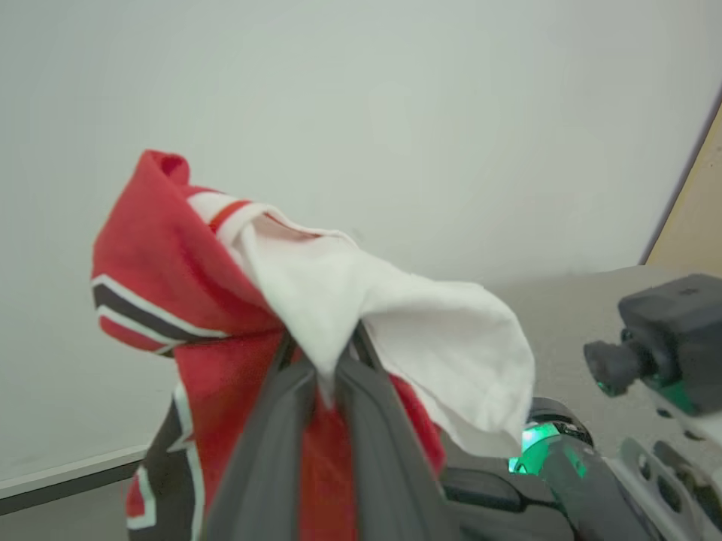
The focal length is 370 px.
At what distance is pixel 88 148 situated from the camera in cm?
39.4

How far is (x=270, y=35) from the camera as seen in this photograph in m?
0.47

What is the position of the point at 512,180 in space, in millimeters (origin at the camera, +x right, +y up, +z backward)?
(339, 202, -879)

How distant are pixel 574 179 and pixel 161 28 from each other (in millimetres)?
997

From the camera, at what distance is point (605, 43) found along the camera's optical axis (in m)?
0.87

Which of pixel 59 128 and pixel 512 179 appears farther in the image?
pixel 512 179

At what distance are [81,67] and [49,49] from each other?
32mm

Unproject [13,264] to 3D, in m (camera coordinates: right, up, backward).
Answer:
(-0.416, 0.008, -0.384)

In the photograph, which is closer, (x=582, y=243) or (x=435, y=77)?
(x=435, y=77)

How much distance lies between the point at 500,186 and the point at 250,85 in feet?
1.96

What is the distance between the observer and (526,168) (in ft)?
2.92

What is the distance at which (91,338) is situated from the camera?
0.47 meters

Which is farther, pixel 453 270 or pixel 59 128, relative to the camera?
pixel 453 270

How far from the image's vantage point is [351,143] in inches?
23.77

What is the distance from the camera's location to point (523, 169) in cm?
88.5

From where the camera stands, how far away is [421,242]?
2.595ft

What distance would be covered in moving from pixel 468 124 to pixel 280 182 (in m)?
0.40
